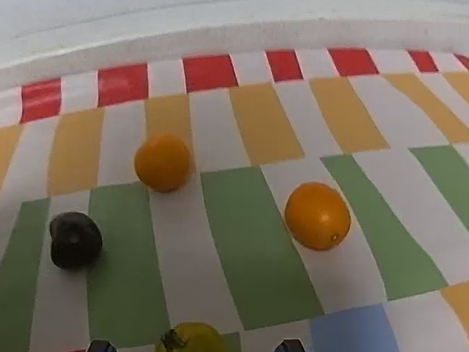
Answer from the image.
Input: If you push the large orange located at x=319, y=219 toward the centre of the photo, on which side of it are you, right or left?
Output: right
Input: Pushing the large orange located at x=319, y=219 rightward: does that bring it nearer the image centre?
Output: no
